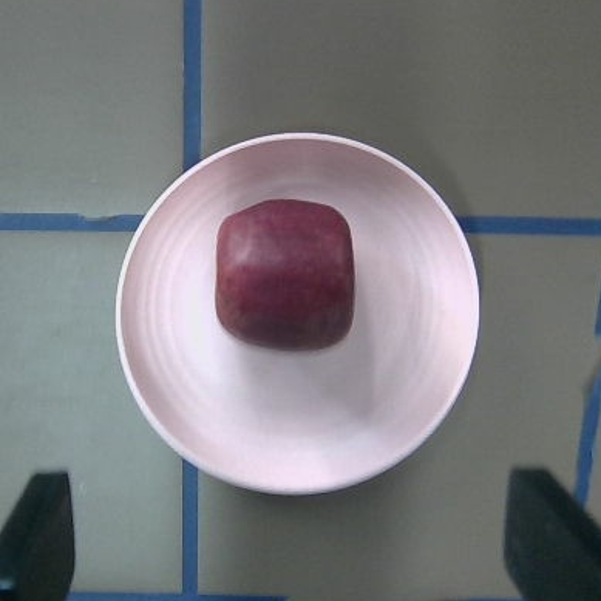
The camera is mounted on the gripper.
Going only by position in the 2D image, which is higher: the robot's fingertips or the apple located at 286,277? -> The apple located at 286,277.
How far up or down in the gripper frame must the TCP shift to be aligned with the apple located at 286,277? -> 0.7 inches up.
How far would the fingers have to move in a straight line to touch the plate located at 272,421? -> About 10.8 inches.
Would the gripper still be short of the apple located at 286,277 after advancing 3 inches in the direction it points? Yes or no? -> Yes.
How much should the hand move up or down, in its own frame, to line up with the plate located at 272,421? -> 3.3 inches down.
